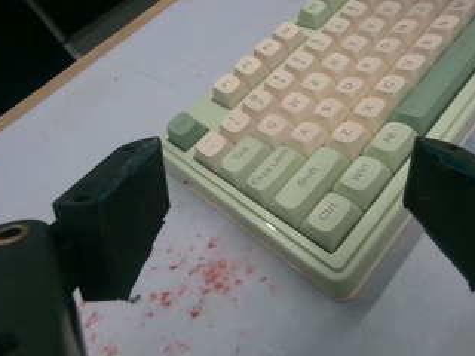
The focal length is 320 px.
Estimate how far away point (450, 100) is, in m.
0.16
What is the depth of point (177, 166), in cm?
18.4
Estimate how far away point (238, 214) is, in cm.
15.7
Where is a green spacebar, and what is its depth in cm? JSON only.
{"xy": [423, 106], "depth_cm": 15.3}
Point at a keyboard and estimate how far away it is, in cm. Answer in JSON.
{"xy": [373, 73], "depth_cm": 17.4}
